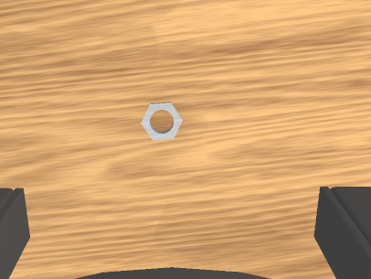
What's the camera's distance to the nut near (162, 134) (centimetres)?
14.8cm
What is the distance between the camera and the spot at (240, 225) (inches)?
6.4in
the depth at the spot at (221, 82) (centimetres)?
15.3cm
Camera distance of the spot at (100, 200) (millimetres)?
158mm
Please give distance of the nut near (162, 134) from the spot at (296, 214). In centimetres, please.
6.0cm
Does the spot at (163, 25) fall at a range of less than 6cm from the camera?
no
